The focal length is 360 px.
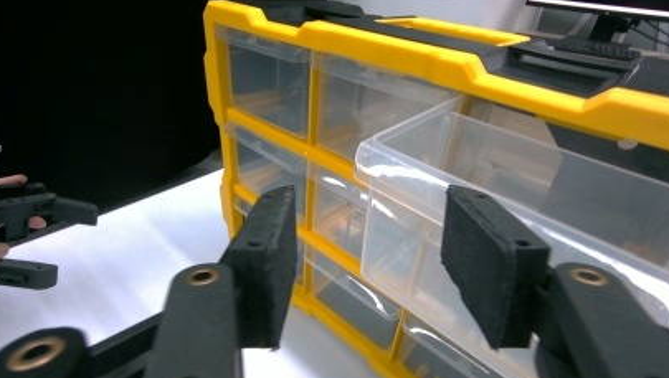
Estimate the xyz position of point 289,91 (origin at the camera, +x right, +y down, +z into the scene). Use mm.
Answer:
(-38, -83, 307)

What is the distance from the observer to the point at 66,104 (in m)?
1.08

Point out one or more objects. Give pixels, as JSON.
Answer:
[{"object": "pulled-out clear drawer", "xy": [519, 192]}]

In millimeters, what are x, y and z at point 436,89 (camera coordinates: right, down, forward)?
(60, -58, 208)

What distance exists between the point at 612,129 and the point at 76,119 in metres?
1.34

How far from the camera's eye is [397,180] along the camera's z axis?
13.2 cm

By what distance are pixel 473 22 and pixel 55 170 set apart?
4.826 ft

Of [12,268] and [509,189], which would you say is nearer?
[509,189]

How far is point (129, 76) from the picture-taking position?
1.19 meters

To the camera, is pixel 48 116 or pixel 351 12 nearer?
pixel 351 12

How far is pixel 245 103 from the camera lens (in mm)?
358

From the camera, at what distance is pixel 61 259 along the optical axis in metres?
0.47

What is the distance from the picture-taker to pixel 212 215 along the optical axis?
0.56 m

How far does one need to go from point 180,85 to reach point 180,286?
4.743 feet

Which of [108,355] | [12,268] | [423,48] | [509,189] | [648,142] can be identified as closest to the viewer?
[108,355]

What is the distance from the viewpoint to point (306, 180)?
332mm

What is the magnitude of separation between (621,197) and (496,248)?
0.12m

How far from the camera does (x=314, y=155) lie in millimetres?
310
